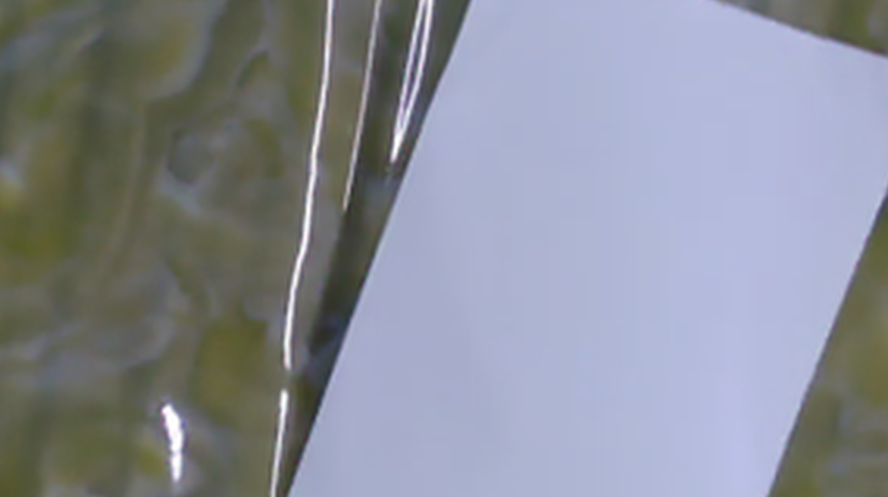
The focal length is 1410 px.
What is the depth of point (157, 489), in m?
0.612
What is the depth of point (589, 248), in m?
0.626
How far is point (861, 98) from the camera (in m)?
0.634
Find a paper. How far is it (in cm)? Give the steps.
Location: (658, 148)
Edges: (385, 237), (805, 389)
Size in the image = √((805 − 385)² + (389 − 237)²) = 447 px
Real size ≈ 20.7 cm
Distance = focal length × real size / size in the image = 1410 × 20.7 / 447 = 65.3 cm
